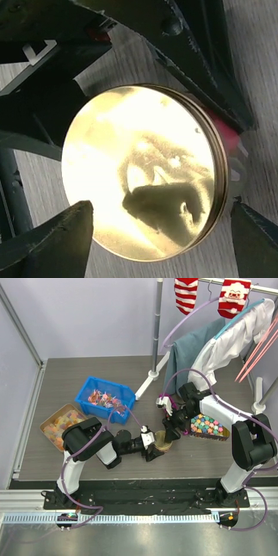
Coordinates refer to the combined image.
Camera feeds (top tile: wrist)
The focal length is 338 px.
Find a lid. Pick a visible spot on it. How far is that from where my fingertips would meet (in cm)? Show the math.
Where the fingertips would meet: at (160, 212), depth ≈ 14.9 cm
Lid: at (140, 172), depth ≈ 14.9 cm
Forward = object depth - fingertip depth = 14.9 - 14.9 = 0.0 cm
Right of the fingertips ≈ -0.9 cm
Down from the fingertips ≈ -1.8 cm
Straight-line distance = √(forward² + right² + down²) = √(0.0² + (-0.9)² + (-1.8)²) = 2.0 cm
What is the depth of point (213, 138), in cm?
14.1
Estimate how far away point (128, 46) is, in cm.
22.0
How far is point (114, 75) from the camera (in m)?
0.228
